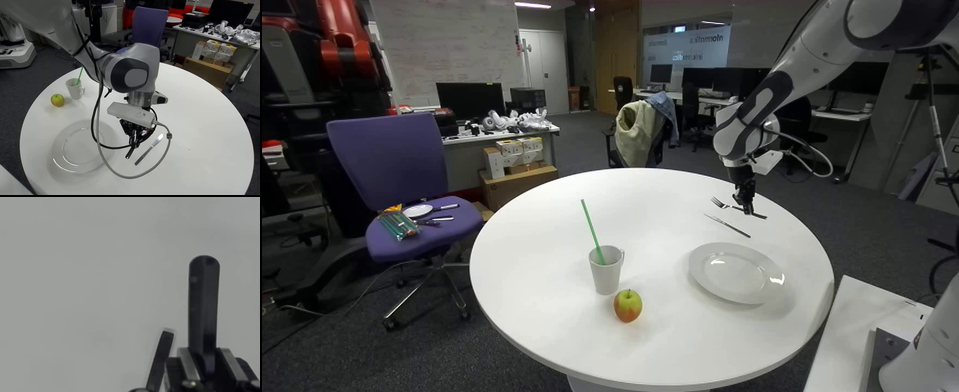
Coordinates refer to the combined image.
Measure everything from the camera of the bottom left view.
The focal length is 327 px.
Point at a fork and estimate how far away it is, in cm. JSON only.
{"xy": [203, 297], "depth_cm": 16.5}
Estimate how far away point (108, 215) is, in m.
0.271
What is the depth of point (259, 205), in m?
0.257
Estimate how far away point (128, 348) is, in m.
0.272
